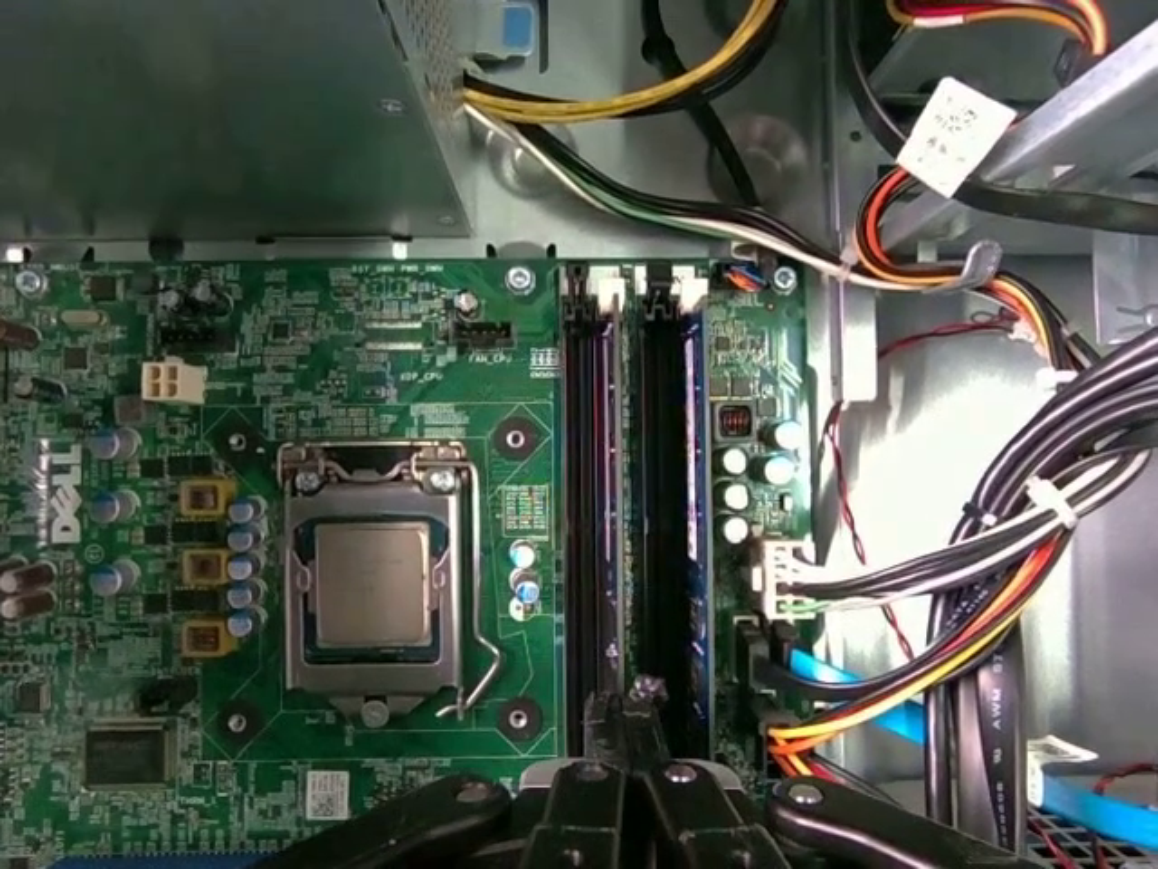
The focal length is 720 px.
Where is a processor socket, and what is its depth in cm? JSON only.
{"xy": [371, 587], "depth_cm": 18.7}
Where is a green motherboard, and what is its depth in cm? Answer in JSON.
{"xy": [274, 344], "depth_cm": 19.4}
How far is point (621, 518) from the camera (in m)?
0.190
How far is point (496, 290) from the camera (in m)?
0.196
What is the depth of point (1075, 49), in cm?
12.9
